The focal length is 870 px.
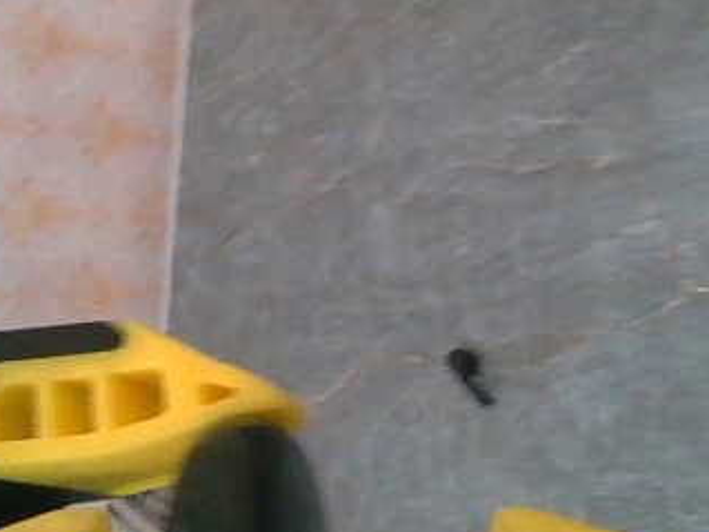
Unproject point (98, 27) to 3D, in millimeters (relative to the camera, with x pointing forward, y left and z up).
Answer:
(728, 221, 206)

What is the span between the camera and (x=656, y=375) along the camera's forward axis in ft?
1.207

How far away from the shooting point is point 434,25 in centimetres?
46.7

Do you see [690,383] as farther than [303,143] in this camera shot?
No

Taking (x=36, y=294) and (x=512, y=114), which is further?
(x=36, y=294)

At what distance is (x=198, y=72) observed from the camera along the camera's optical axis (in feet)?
2.199

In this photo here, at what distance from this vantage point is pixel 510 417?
0.428 m

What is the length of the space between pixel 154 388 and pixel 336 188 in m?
0.378

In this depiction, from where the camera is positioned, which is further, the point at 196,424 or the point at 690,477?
the point at 690,477

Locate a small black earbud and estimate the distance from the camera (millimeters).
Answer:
(470, 370), 443 millimeters

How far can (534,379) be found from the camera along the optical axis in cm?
41.6

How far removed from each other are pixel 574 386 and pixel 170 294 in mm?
395

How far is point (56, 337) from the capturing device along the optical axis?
0.165 meters

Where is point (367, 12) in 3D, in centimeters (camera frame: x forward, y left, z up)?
(51.1, -0.7, 15.1)

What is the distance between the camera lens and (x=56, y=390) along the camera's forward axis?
0.528 feet

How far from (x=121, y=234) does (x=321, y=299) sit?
0.294m

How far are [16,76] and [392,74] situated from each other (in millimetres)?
362

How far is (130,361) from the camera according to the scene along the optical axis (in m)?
0.162
